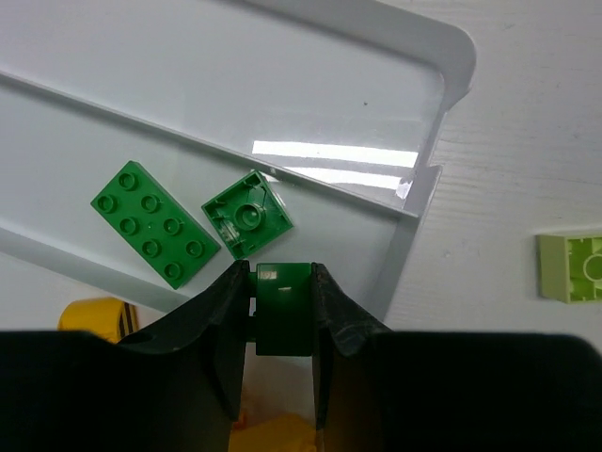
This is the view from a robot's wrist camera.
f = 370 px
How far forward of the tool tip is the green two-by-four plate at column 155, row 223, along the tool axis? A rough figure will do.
4 centimetres more.
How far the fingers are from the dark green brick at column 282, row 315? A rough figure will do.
About 2 centimetres from the dark green brick at column 282, row 315.
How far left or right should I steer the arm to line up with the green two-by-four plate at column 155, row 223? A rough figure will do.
Close to 7 centimetres to the left.
